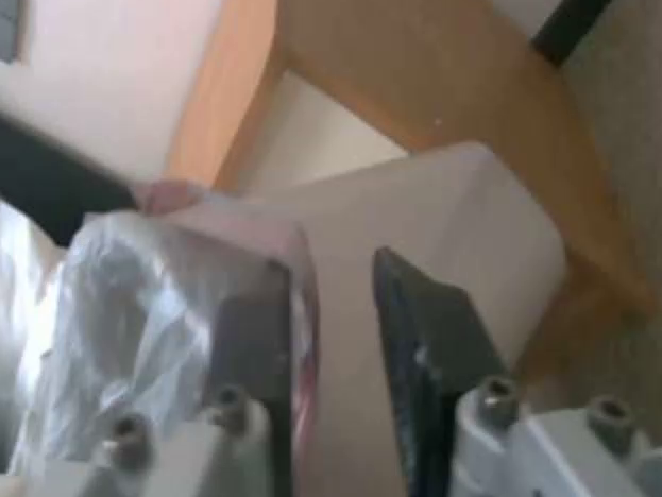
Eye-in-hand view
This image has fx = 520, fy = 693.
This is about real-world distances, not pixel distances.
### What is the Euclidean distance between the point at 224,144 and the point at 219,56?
8.0 inches

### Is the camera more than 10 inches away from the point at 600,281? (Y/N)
Y

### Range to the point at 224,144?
16.6 inches

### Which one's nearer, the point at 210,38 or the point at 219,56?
the point at 219,56

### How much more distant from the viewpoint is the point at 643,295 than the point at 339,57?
5.5 inches

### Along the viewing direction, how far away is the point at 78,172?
32.1 inches

